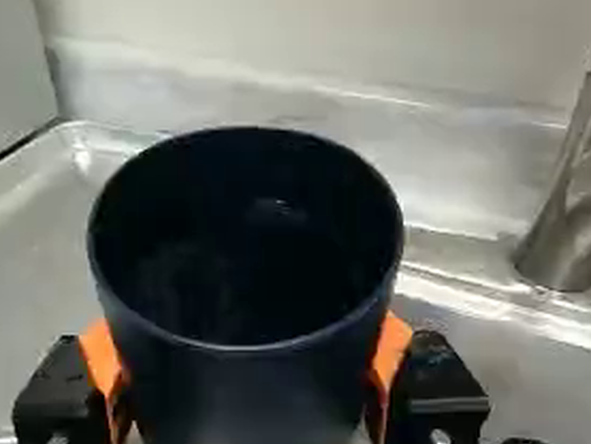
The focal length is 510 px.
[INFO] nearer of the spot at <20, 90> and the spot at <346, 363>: the spot at <346, 363>
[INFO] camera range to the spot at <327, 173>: 16cm
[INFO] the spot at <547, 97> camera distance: 43cm
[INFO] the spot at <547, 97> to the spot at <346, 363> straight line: 39cm
